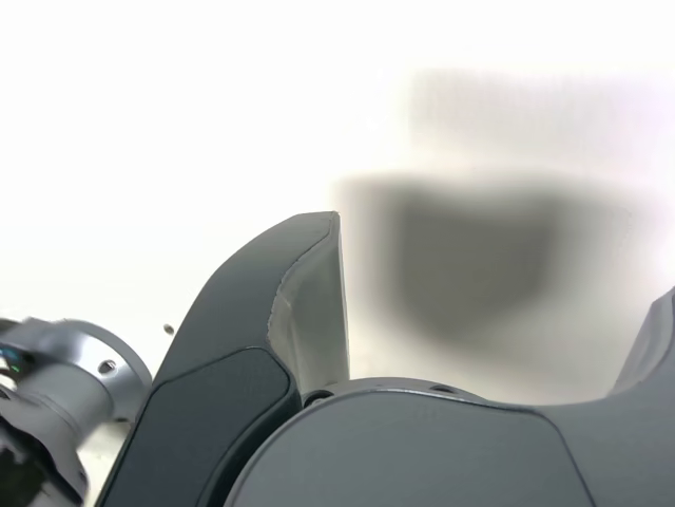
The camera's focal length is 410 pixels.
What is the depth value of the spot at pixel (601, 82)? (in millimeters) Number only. 174
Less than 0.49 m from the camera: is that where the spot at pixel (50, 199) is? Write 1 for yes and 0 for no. 1
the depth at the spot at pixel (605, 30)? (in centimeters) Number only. 16.3
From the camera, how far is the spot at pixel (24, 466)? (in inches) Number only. 10.4
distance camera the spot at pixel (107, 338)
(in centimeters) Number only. 31.6
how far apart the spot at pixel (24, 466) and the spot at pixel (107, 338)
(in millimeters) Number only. 92
